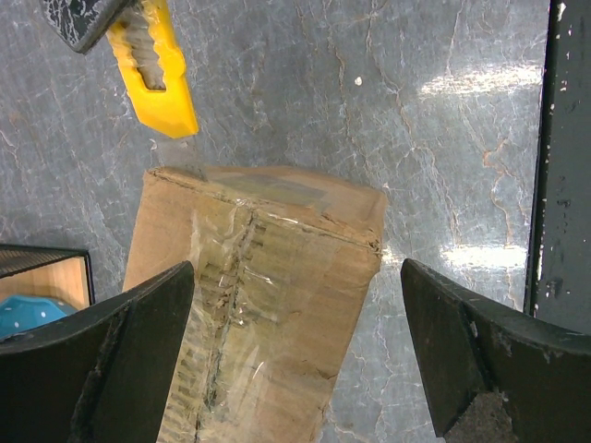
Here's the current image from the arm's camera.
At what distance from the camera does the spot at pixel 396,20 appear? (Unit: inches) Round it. 12 inches
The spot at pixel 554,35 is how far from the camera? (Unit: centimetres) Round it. 29 centimetres
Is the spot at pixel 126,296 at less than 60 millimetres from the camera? Nope
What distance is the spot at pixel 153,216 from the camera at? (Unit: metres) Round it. 0.15 metres
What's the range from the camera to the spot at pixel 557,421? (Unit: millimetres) 62 millimetres
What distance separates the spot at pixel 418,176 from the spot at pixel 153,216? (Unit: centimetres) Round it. 25 centimetres
